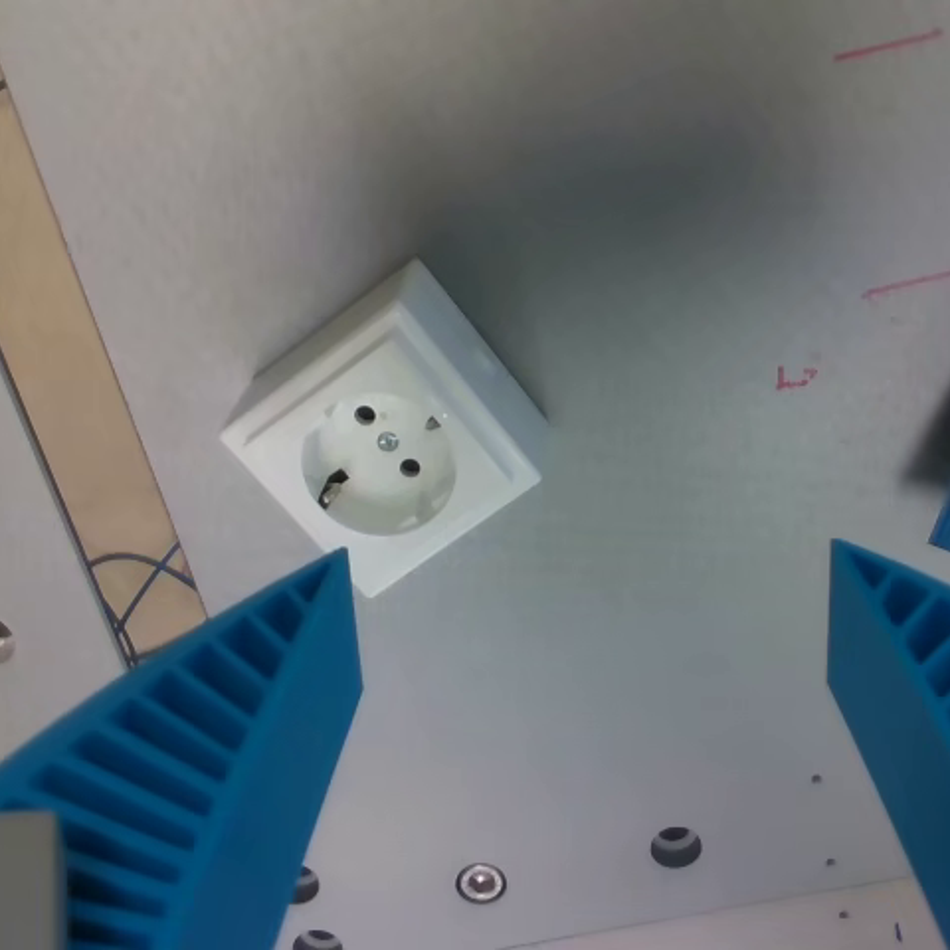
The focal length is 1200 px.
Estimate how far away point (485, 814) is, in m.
0.425
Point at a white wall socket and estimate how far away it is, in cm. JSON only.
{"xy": [390, 430], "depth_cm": 32.6}
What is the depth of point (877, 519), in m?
0.380
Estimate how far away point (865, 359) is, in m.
0.357
